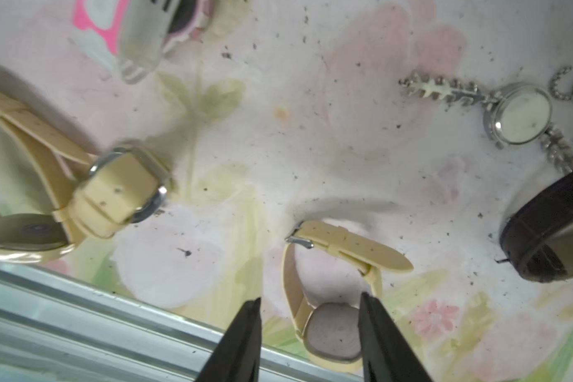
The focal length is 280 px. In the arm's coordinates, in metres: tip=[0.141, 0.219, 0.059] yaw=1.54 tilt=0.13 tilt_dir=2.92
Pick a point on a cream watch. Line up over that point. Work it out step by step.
Cream watch: at (329, 334)
Going straight down, the gripper lands at: (306, 243)
Gap right in the picture ≈ 0.013 m
Gap up in the picture ≈ -0.053 m
Picture right, in the arm's axes = (cos(yaw), sin(yaw)) = (cos(1.54), sin(1.54)) = (0.031, 1.000)
Picture up, in the arm's axes = (-sin(yaw), cos(yaw)) = (-1.000, 0.031)
Move = gap right × picture right + gap up × picture up = 0.013 × (0.031, 1.000) + (-0.053) × (-1.000, 0.031) = (0.053, 0.011) m
Goal = tip + move = (0.141, 0.219) + (0.053, 0.011) = (0.194, 0.230) m
Distance to move = √(0.053² + 0.011²) = 0.054 m
Lined up before moving (within 0.02 m)? 0.054 ≥ 0.02, so no
